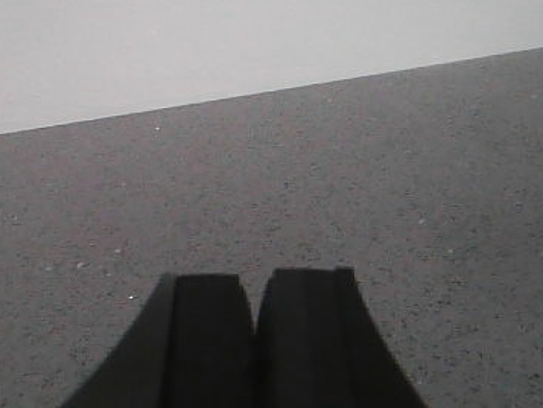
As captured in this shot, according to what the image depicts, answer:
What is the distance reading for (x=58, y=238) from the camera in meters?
0.449

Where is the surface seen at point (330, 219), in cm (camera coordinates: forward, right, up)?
(42.3, 3.3, -0.9)

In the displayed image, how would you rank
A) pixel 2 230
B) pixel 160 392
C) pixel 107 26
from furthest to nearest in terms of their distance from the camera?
pixel 107 26, pixel 2 230, pixel 160 392

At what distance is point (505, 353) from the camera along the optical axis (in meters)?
0.300

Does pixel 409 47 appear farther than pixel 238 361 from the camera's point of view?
Yes

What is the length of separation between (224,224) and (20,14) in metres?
0.309

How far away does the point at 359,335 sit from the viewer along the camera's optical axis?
10.1 centimetres

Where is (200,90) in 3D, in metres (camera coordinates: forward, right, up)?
(0.656, -0.063, 0.100)

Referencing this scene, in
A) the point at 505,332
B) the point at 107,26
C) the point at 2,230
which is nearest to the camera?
the point at 505,332

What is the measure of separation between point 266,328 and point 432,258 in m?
0.282

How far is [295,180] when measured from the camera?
479mm

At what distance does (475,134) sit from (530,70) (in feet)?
0.457

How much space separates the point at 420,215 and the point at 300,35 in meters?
0.280

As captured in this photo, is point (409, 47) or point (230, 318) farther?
point (409, 47)

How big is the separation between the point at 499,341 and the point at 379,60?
0.394 meters

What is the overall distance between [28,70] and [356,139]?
299 mm

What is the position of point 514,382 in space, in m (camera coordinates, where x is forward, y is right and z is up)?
(0.284, 0.088, -0.064)

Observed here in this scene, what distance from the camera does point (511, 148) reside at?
479 millimetres

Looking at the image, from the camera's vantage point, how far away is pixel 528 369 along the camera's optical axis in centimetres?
29.1

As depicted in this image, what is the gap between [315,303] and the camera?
0.348 feet

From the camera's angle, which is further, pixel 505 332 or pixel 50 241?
pixel 50 241

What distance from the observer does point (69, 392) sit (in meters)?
0.316

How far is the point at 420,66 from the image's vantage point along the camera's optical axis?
0.665 meters
